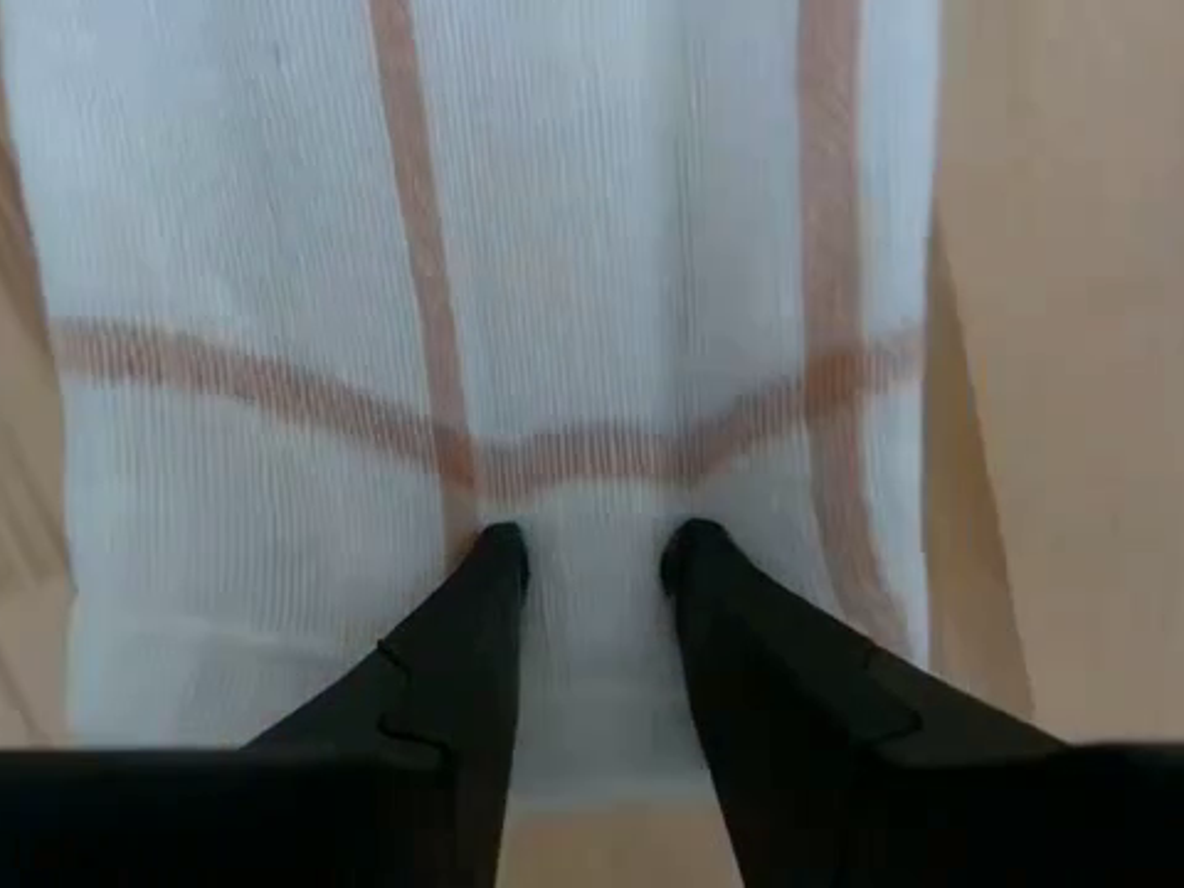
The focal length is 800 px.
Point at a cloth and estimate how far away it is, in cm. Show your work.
Position in the image: (487, 247)
Endpoints: (65, 400), (918, 400)
Size in pixels = 918 - 65 = 853 px
Real size ≈ 11.4 cm
Distance = focal length × real size / size in pixels = 800 × 11.4 / 853 = 10.7 cm
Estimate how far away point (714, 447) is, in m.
0.108
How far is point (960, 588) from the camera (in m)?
0.112
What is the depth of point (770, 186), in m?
0.100
